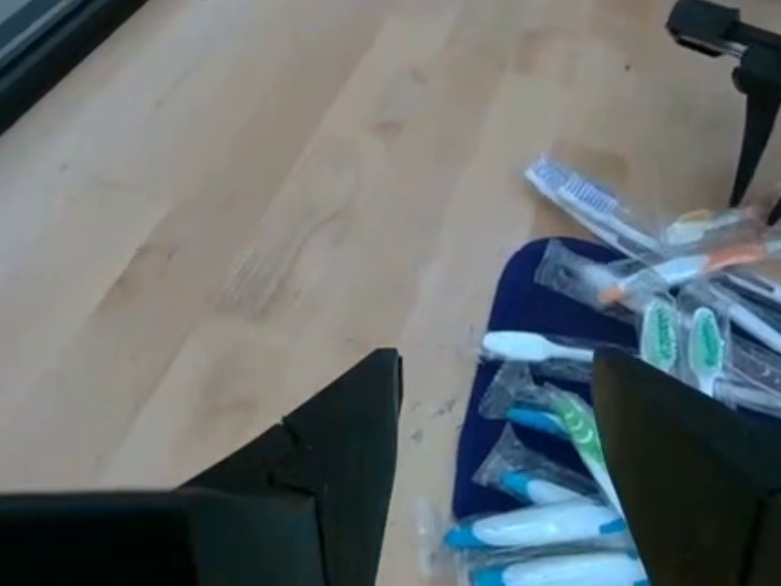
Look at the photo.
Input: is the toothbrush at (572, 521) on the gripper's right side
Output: Yes.
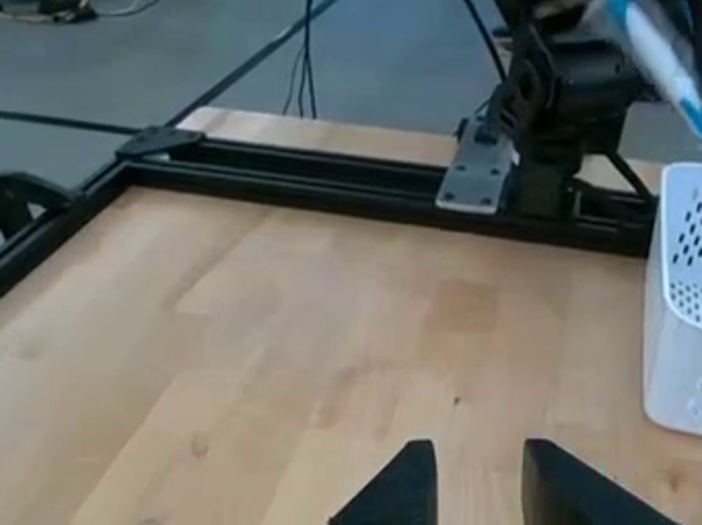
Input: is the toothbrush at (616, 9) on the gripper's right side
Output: Yes.
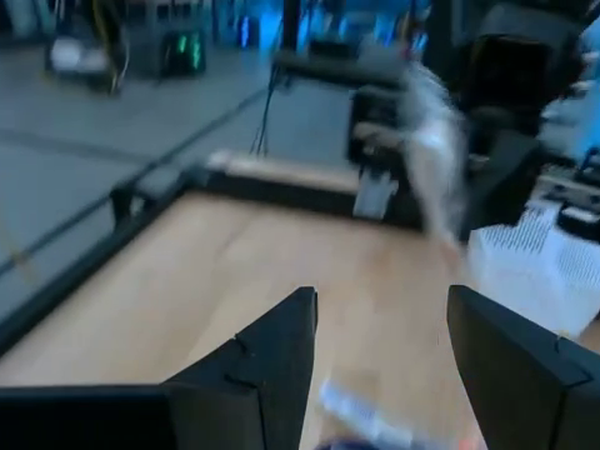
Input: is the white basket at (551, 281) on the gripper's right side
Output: Yes.
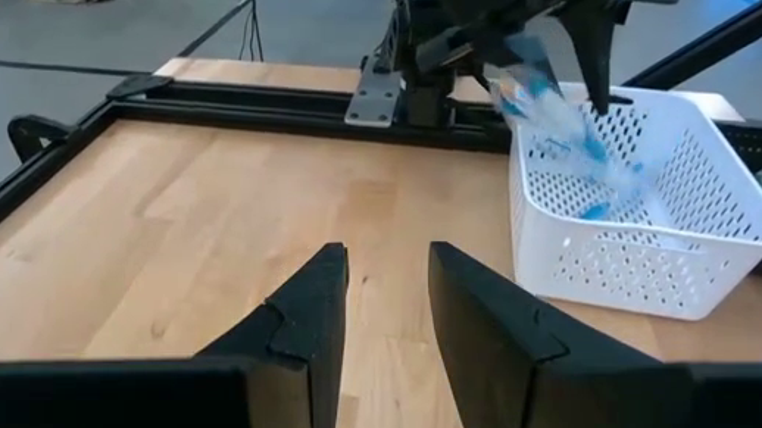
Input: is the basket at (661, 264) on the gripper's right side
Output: Yes.
